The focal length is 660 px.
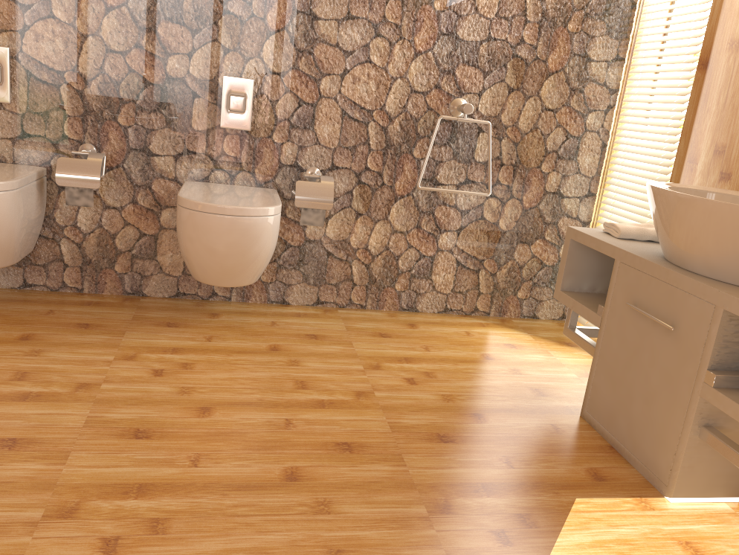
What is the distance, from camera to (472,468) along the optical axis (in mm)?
1758

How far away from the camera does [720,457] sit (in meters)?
1.70

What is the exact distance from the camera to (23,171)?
2380mm

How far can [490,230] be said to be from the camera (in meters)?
2.97

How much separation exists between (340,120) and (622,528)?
1.84 metres

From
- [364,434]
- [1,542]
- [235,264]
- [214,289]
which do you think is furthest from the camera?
[214,289]

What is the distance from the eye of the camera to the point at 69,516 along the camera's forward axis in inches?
54.1

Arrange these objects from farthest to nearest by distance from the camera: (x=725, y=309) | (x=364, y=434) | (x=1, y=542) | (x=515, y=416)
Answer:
(x=515, y=416), (x=364, y=434), (x=725, y=309), (x=1, y=542)

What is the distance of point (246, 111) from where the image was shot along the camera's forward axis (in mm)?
2619

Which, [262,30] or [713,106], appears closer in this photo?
[713,106]

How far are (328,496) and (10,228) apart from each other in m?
1.48

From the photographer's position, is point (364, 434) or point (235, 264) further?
point (235, 264)

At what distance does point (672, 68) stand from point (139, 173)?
215 cm

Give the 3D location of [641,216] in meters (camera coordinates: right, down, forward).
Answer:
(1.14, -0.25, 2.75)

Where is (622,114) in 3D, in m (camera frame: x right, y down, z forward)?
(1.11, -0.72, 2.90)

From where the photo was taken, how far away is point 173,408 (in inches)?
73.8

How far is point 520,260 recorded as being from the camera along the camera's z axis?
119 inches

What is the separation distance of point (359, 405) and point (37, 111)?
1651mm

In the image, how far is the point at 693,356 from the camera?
1664mm

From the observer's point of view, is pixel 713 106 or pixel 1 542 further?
pixel 713 106

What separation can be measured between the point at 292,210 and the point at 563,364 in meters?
1.27

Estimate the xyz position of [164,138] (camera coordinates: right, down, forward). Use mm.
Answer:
(-806, -546, 2601)

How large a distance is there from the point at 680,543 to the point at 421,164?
5.80 ft
